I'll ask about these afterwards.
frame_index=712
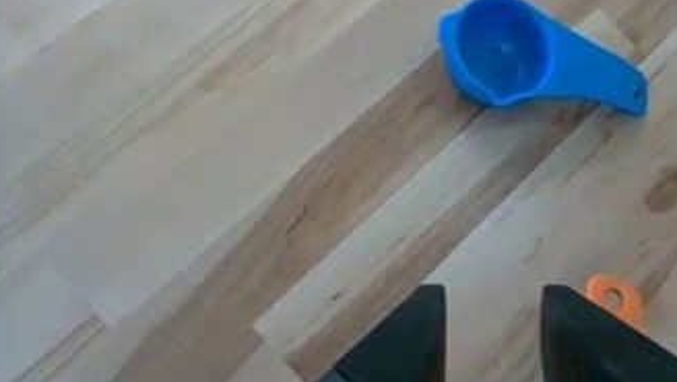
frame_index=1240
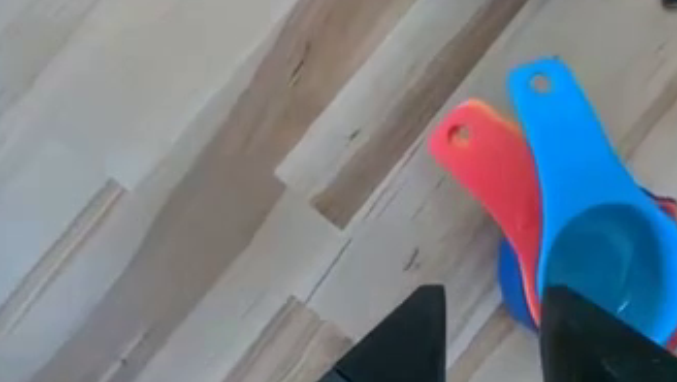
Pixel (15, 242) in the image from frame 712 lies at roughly 347 millimeters from the camera.
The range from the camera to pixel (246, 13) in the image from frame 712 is 383 millimeters.
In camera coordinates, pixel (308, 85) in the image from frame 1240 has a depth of 337 millimeters.
